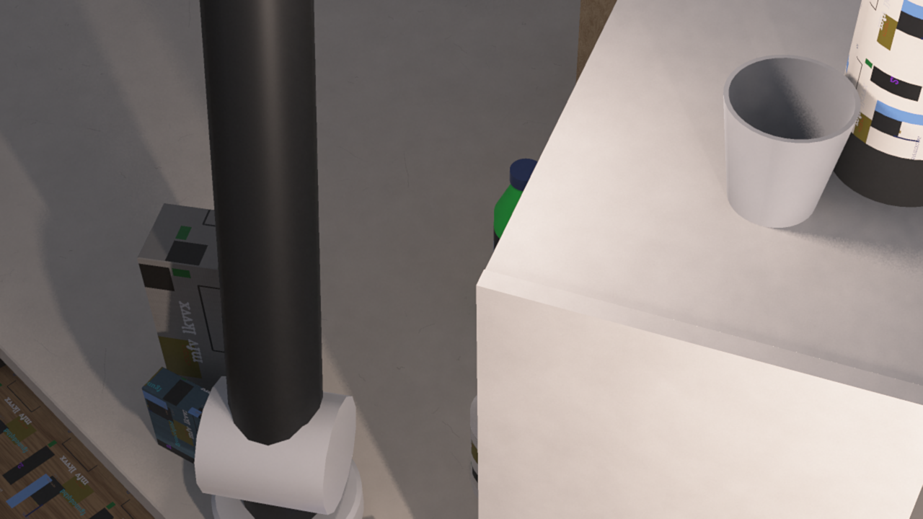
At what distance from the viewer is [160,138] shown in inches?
62.59

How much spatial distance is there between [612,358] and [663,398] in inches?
1.60

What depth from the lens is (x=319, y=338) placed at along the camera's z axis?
111.2 centimetres

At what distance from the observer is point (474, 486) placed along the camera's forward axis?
4.112 feet

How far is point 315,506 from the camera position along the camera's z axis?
1.14 m

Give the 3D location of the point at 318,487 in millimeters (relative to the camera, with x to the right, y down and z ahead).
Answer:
(-114, 182, 1125)

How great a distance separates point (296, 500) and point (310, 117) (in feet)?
1.08

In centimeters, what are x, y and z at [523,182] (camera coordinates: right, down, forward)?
(5.6, -7.0, 127.6)

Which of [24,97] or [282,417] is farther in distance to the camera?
[24,97]

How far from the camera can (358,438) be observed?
130.4 cm

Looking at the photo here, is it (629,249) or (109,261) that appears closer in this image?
(629,249)

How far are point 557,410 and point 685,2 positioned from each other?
32.4 cm

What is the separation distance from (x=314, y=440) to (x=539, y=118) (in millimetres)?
603

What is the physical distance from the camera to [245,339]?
1.07 m

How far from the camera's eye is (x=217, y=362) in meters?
1.26

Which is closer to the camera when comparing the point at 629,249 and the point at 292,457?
the point at 629,249

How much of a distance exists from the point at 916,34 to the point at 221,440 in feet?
2.05

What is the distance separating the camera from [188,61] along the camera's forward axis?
168.1cm

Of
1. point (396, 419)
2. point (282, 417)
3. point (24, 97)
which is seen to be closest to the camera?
point (282, 417)

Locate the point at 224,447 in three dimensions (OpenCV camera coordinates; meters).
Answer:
(-0.190, 0.151, 1.133)

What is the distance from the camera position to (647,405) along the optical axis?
85.7cm

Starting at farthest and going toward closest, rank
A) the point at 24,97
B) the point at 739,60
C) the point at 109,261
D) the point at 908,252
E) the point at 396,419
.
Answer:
the point at 24,97, the point at 109,261, the point at 396,419, the point at 739,60, the point at 908,252

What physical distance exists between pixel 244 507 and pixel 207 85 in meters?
0.41
